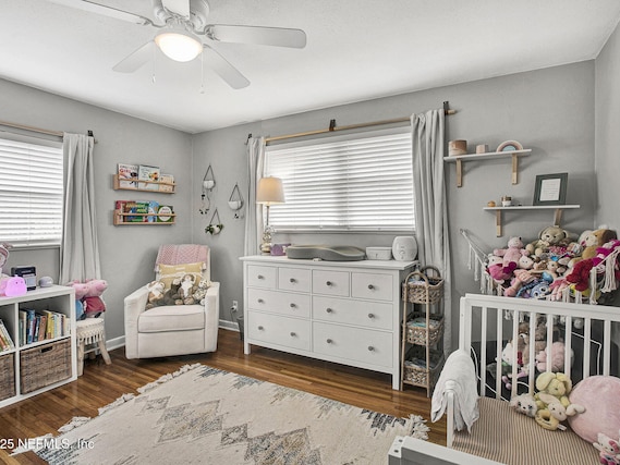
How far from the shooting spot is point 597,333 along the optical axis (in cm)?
211

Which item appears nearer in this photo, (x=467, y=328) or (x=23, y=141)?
(x=467, y=328)

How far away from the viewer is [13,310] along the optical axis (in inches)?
100

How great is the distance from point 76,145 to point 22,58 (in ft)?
2.94

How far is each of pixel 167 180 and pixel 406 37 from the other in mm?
3017

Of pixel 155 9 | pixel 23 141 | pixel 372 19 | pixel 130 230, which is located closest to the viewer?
pixel 155 9

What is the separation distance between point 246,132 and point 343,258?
6.64 feet

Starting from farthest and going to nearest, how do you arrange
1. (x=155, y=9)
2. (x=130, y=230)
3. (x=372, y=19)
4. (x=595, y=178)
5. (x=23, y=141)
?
1. (x=130, y=230)
2. (x=23, y=141)
3. (x=595, y=178)
4. (x=372, y=19)
5. (x=155, y=9)

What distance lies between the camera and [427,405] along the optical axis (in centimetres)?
236

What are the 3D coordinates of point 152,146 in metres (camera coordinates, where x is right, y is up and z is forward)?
(-1.79, 0.98, 3.93)

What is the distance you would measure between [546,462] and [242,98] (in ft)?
10.6

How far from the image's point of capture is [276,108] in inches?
136

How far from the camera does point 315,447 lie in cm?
195

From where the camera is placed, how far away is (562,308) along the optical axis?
162cm

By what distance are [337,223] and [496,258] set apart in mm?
1457

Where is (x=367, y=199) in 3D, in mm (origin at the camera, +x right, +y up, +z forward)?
(547, 308, 3195)

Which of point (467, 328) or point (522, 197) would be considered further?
point (522, 197)

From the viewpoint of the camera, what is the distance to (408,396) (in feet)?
8.14

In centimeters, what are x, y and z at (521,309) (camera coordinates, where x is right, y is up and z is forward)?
(109, -40, 171)

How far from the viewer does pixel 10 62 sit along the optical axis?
2506mm

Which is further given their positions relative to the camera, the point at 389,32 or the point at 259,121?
the point at 259,121

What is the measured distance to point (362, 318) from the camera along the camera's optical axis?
8.87 feet

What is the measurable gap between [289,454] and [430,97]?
2.82m
